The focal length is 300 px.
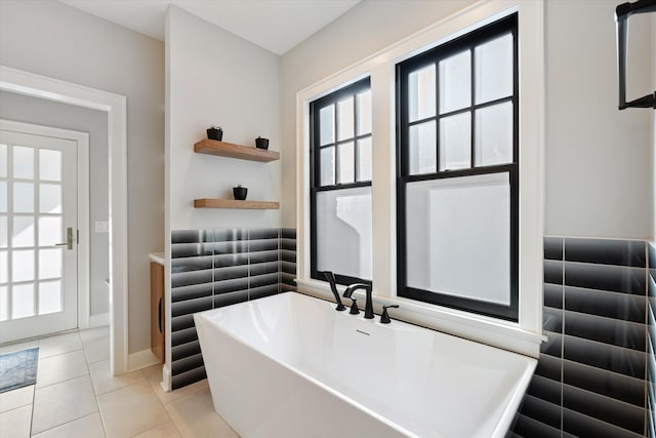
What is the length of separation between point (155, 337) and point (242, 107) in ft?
6.98

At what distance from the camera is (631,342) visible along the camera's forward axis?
3.77 ft

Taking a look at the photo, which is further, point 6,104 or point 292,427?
point 6,104

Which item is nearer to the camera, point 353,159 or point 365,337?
point 365,337

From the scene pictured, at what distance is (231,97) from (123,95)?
34.2 inches

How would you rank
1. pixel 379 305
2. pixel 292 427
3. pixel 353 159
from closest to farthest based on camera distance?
pixel 292 427 → pixel 379 305 → pixel 353 159

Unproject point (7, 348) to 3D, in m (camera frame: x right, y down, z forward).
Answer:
(-3.02, 1.22, 2.78)

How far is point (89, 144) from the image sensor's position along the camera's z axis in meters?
3.36

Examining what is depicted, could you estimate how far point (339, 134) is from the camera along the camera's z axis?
2.43 metres

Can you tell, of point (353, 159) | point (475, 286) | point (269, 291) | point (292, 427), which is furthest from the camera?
point (269, 291)

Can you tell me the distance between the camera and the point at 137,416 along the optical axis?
1881mm

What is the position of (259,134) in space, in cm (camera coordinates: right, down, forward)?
(-62, -77, 269)

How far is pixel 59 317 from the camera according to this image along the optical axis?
3164 mm

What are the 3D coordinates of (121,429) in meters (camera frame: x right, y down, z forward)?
(-1.24, 1.26, 1.77)

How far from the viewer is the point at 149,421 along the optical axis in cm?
185

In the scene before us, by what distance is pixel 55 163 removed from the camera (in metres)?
3.18

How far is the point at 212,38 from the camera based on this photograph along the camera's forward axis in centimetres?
239

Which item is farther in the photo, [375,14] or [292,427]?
[375,14]

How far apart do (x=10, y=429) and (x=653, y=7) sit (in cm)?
327

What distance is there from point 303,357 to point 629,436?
1.67 m

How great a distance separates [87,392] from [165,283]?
3.00 ft

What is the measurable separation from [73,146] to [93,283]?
5.13ft

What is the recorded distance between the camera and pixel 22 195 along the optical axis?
3.01m
